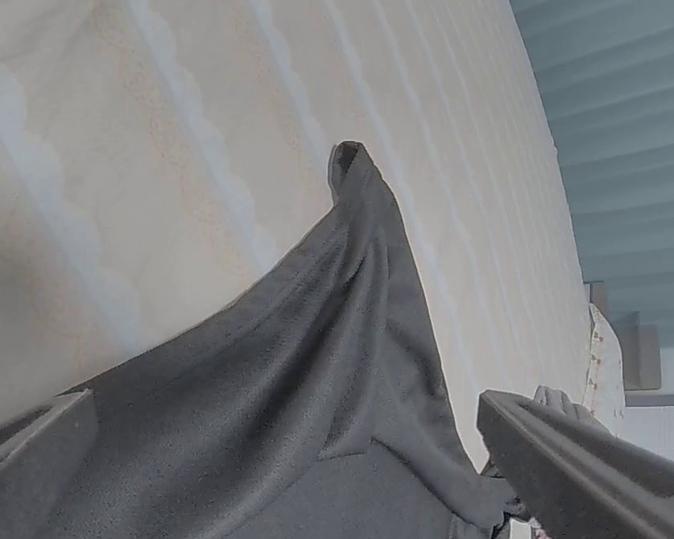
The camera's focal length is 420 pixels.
Q: Is point 132,468 nearer to the point the photo was taken from than point 600,283?
A: yes
Q: Is point 647,326 nearer to the point the photo was taken from than point 194,38?
A: no
Q: Is point 252,499 nearer to the point the photo was taken from than point 320,181?
A: yes
Q: Would point 647,238 be more than 60 centimetres from the camera in this shot?
A: yes
Q: Say how far point 132,468 is from point 647,238. No need to be exact. Don't use digits.
A: one hundred seventy-nine centimetres
